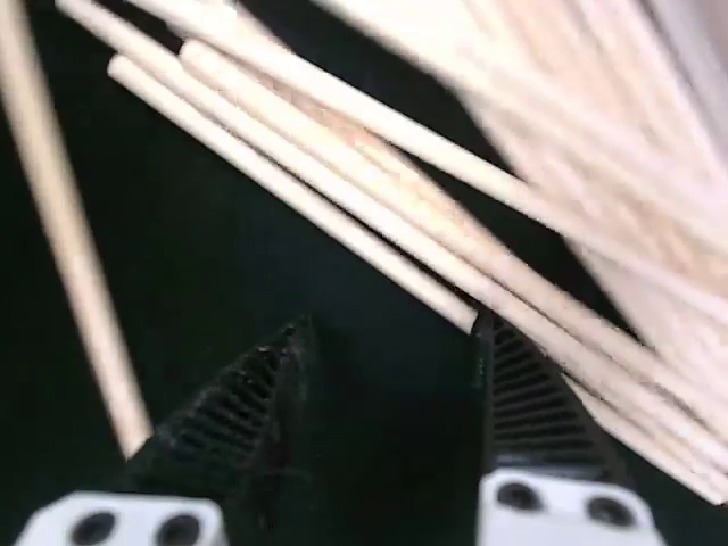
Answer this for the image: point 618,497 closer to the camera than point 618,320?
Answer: Yes.
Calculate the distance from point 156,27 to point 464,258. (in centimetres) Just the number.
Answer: 8.7
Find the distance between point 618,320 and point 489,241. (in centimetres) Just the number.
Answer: 4.2
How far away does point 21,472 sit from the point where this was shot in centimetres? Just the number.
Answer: 12.9
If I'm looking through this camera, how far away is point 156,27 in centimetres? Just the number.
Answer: 11.3
